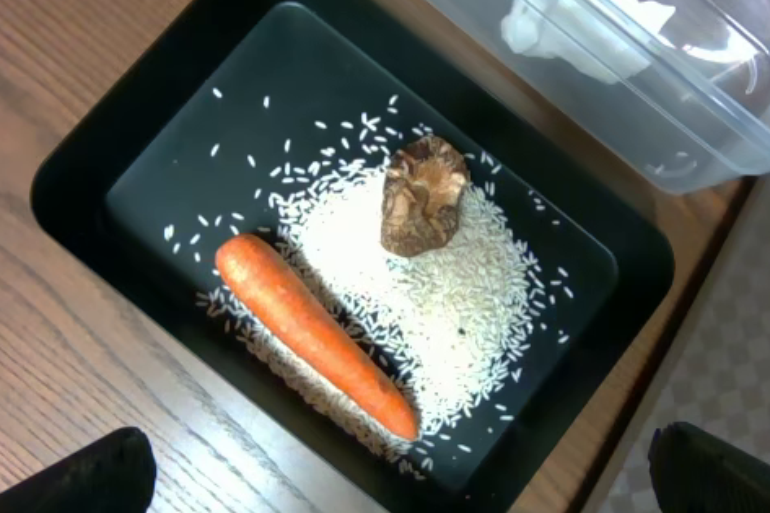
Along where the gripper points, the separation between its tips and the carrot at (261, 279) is 0.153 m.
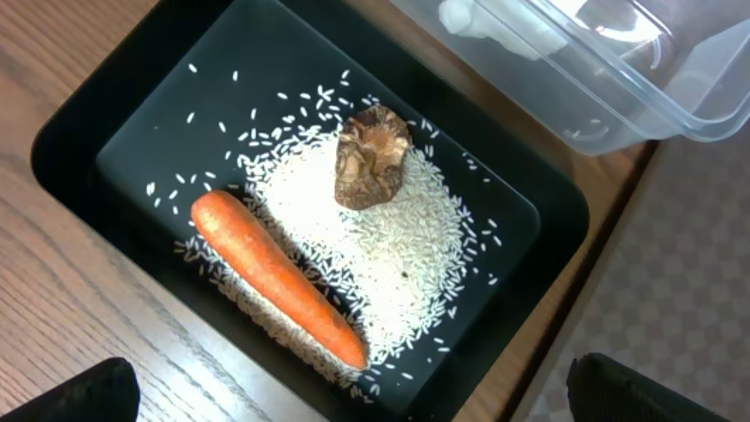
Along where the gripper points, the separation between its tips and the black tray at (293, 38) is 0.247 m.
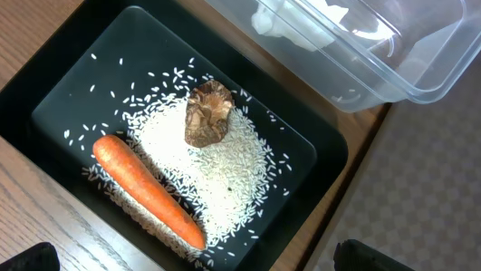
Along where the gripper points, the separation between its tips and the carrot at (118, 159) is 0.154 m.
